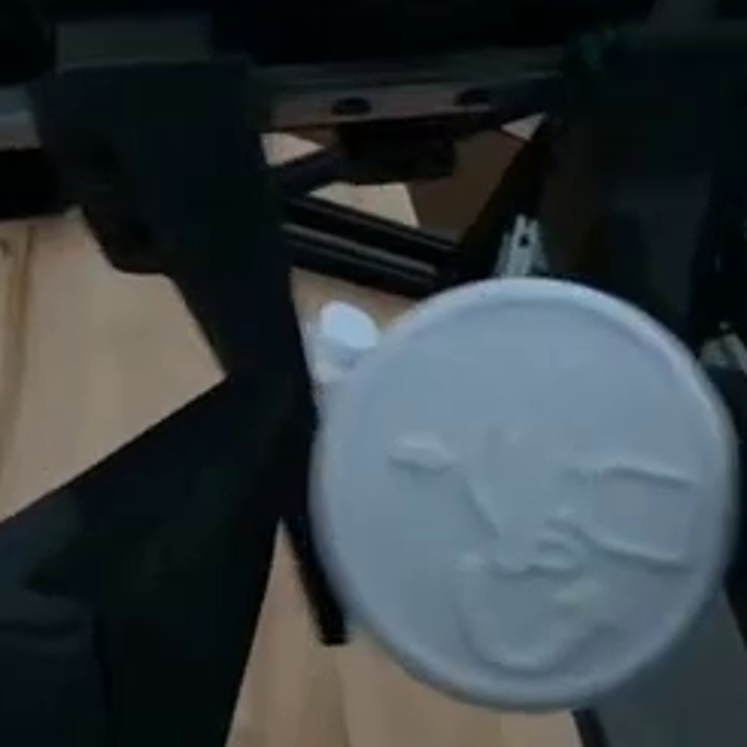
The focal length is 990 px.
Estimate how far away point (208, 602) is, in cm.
7.8
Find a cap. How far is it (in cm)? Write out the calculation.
Pixel: (520, 481)
Opposite edges: (368, 355), (686, 628)
Span in pixels = √((686 − 368)² + (628 − 355)²) = 419 px
Physical span ≈ 4.1 cm
Depth = focal length × physical span / span in pixels = 990 × 4.1 / 419 = 9.7 cm
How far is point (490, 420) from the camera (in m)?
0.100
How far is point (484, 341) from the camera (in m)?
0.102
